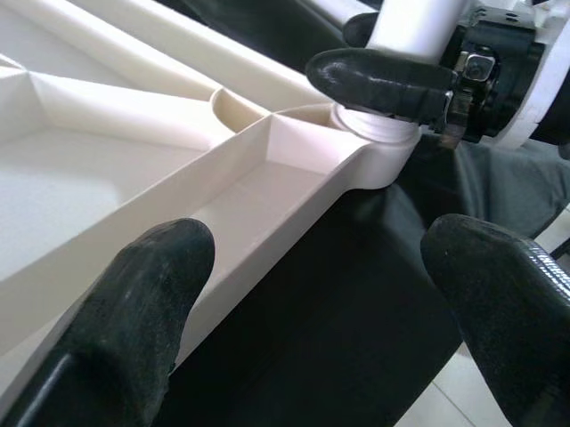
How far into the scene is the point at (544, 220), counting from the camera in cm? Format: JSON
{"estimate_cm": 22.1}
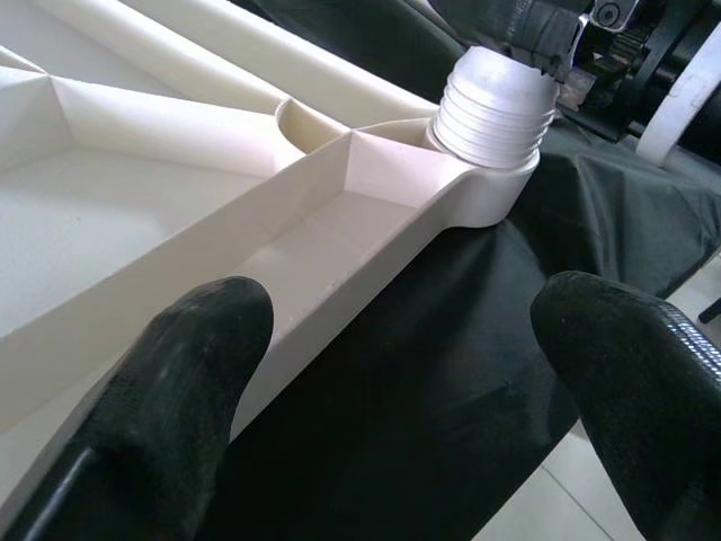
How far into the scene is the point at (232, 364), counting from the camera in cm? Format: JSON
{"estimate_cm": 7.8}
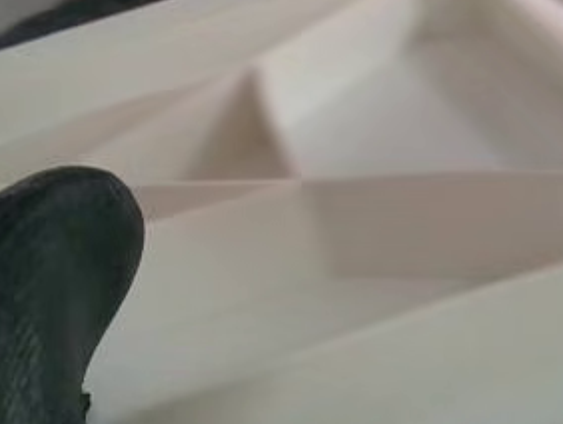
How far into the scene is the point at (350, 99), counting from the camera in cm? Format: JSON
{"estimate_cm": 28.4}
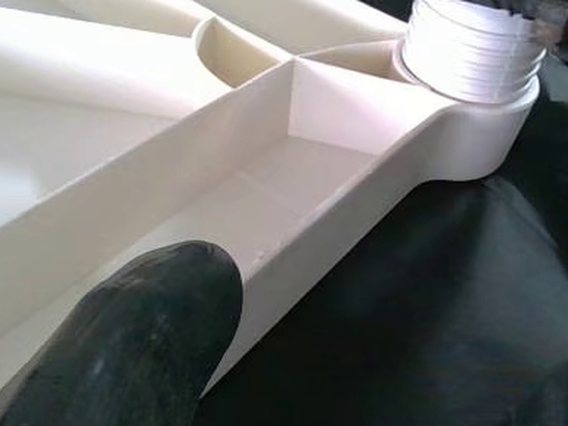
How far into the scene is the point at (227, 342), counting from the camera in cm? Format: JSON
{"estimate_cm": 9.6}
